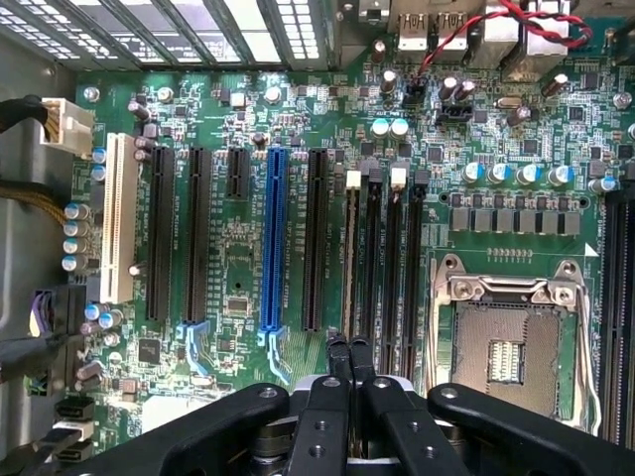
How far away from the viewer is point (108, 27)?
168 millimetres

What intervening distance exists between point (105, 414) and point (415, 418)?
0.189m

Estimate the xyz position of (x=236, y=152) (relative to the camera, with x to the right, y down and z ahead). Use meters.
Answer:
(-0.040, -0.045, 0.195)

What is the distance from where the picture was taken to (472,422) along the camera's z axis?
0.094 metres

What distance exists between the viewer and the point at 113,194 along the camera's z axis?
19.5 centimetres

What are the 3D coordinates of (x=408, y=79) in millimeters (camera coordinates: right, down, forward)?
(46, -81, 194)

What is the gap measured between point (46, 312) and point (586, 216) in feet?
0.852

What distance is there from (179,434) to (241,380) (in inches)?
4.89

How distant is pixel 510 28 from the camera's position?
0.538 ft

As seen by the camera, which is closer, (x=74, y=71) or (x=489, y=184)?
(x=489, y=184)

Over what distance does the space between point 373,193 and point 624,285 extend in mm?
126

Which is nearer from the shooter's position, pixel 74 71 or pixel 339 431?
pixel 339 431

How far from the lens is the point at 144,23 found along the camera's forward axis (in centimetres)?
16.4

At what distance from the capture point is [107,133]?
209 mm

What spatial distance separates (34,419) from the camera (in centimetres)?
20.3

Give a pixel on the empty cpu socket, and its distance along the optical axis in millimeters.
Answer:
(512,347), 188 millimeters

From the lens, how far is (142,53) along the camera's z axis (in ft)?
0.625
